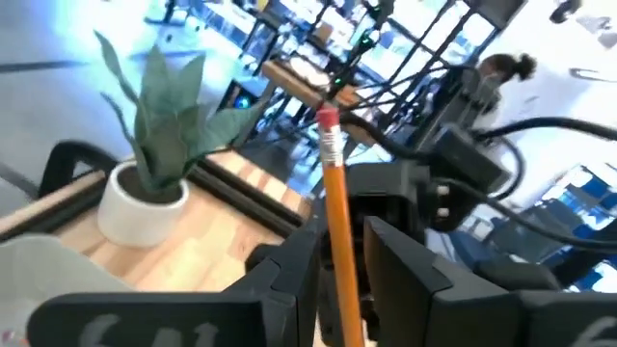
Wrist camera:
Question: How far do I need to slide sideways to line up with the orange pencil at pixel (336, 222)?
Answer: From here, 0.1 centimeters left.

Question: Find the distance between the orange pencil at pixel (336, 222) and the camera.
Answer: 11.3 centimeters or so.

